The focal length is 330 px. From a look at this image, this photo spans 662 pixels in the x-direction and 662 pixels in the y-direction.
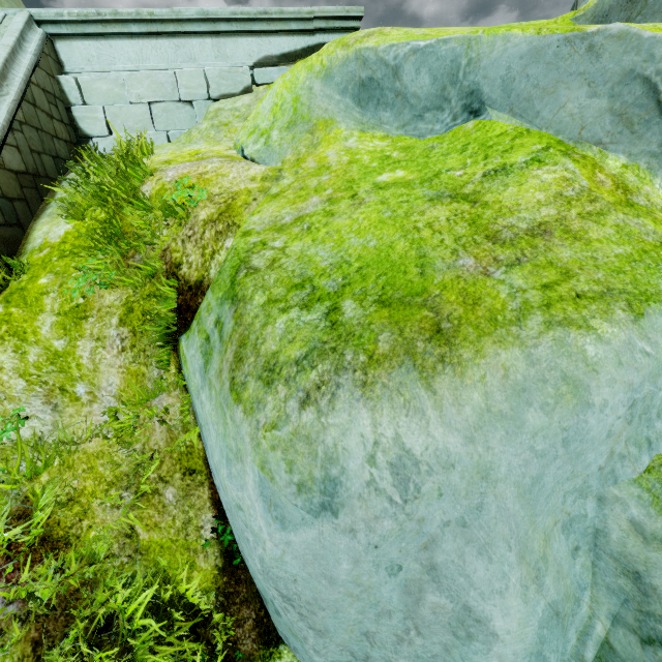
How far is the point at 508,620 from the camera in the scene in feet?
5.47

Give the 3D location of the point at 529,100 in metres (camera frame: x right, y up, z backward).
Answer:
(1.74, 2.02, -2.91)

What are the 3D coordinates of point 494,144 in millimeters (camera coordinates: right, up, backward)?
(1451, 1653, -2930)

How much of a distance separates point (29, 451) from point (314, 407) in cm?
246

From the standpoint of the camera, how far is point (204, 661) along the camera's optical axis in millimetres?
2338

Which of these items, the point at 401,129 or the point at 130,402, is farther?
the point at 401,129

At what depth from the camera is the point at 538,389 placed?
1.57m

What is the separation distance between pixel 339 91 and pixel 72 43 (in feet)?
15.8

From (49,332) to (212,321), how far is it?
1833mm

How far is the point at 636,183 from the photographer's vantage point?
7.88ft

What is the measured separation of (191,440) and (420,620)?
2180 millimetres

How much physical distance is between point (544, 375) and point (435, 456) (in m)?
0.65

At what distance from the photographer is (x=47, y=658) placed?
1863mm

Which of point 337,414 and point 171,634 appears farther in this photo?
point 171,634

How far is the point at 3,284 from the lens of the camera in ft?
10.6

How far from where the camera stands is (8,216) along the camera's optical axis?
3.60 meters

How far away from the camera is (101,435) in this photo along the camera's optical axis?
281cm

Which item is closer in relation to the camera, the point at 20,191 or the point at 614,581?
the point at 614,581

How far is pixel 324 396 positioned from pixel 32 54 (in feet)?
21.9

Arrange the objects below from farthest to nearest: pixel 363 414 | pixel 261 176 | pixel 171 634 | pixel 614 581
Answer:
pixel 261 176
pixel 171 634
pixel 614 581
pixel 363 414

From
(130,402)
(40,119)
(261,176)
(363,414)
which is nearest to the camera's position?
(363,414)

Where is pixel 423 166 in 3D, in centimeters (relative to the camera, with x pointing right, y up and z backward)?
(86, 153, -306)

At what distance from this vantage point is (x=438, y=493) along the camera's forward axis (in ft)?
5.29
